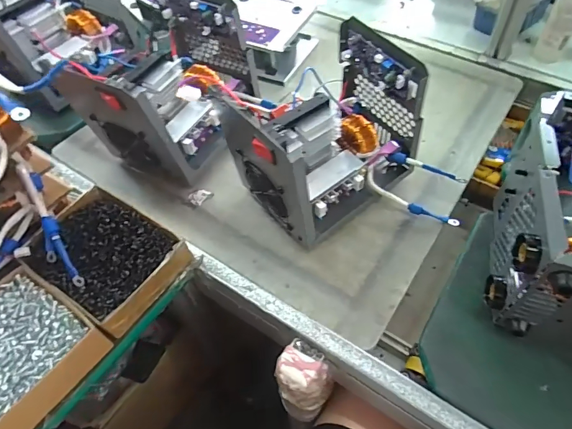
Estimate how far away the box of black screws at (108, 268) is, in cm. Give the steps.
Edges: (60, 216), (157, 298)
True size ≈ 16.1 cm
Size in pixels = √((157 - 60)² + (298 - 216)²) = 127 px
Focal length ≈ 400 px
Distance from the camera = focal length · true size / size in pixels = 400 · 16.1 / 127 = 50.7 cm
